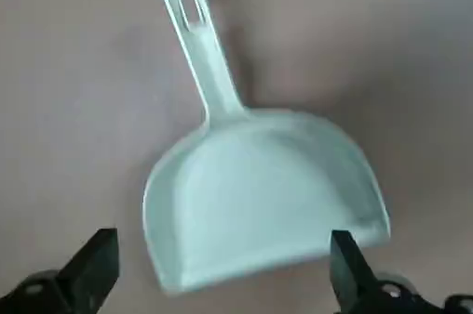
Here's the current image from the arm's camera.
Operator: Is the dustpan at (263,193) positioned to the left or right of the gripper in this frame?
Robot: Right.
Operator: Along the tool's pointing axis, how far past the tip is the dustpan at (263,193)? A rough figure will do.
Robot: 8 inches.
